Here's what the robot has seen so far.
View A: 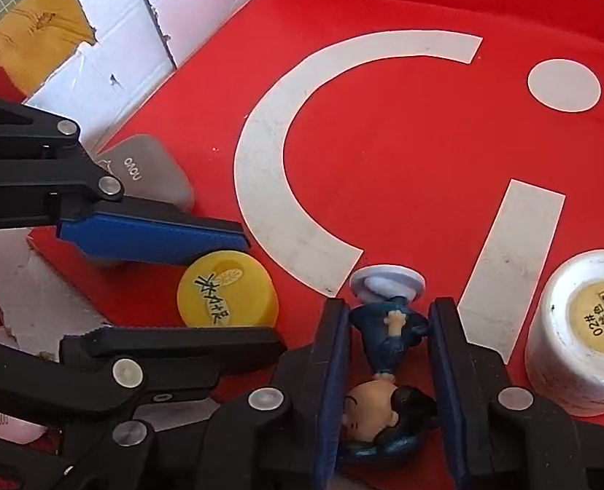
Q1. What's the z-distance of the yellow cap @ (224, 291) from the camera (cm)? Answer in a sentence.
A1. The yellow cap @ (224, 291) appears at a camera distance of 12.8 centimeters.

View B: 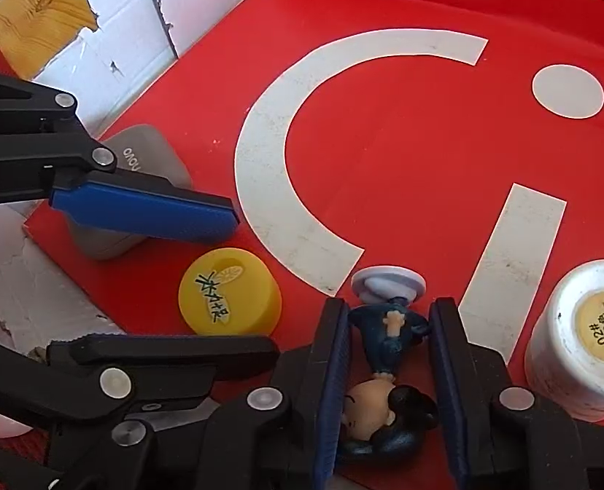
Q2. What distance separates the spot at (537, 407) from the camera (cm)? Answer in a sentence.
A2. Along the camera's viewing axis, the spot at (537, 407) is 6.8 centimeters out.

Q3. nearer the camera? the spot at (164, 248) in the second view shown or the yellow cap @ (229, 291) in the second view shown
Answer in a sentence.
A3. Of the spot at (164, 248) in the second view shown and the yellow cap @ (229, 291) in the second view shown, nearest the camera position is the yellow cap @ (229, 291) in the second view shown.

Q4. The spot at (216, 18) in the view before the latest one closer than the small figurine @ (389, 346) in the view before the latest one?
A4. No

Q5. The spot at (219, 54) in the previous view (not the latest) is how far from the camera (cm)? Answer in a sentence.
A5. The depth of the spot at (219, 54) in the previous view (not the latest) is 21.1 centimeters.

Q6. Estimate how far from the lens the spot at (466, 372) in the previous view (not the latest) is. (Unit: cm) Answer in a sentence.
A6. The spot at (466, 372) in the previous view (not the latest) sits 8.1 centimeters from the camera.

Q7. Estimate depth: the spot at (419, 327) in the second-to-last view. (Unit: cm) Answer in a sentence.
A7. From where the picture was taken, the spot at (419, 327) in the second-to-last view is about 11.3 centimeters away.

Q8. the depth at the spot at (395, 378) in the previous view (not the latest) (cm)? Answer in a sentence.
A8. The spot at (395, 378) in the previous view (not the latest) has a depth from the camera of 10.9 centimeters.

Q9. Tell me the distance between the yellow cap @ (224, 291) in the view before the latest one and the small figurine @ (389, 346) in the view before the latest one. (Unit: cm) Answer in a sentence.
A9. Between the yellow cap @ (224, 291) in the view before the latest one and the small figurine @ (389, 346) in the view before the latest one, the distance is 4.9 centimeters.

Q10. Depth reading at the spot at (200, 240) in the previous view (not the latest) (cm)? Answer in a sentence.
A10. The distance between the lens and the spot at (200, 240) in the previous view (not the latest) is 13.8 centimeters.

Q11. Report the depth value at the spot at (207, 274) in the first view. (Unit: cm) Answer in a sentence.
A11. The distance between the camera and the spot at (207, 274) in the first view comes out to 13.2 centimeters.

